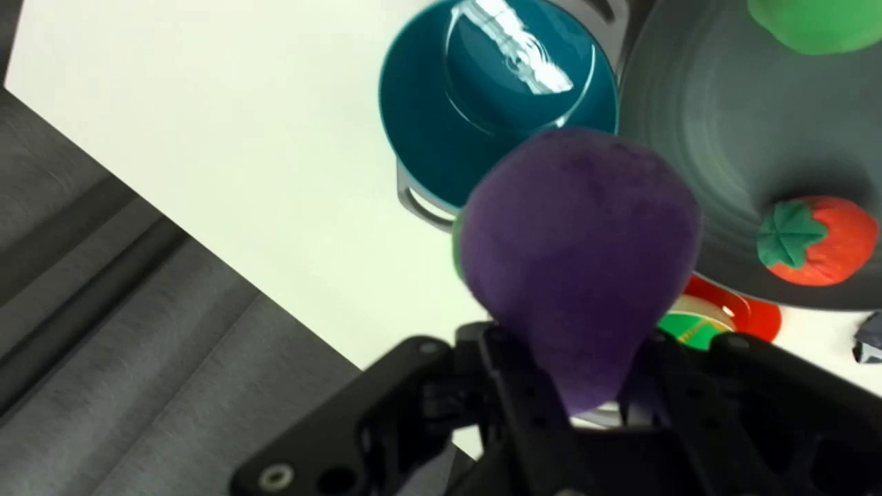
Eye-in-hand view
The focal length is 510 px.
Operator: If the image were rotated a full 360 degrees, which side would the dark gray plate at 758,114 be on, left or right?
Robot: Right
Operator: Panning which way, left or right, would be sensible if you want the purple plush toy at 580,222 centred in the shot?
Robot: Right
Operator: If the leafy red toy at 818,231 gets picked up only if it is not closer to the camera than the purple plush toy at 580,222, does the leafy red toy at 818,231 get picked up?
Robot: Yes
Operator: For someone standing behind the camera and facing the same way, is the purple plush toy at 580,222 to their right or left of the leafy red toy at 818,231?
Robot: Left
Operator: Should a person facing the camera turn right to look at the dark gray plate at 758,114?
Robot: No
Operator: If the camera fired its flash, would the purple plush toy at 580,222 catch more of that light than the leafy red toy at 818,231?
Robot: Yes
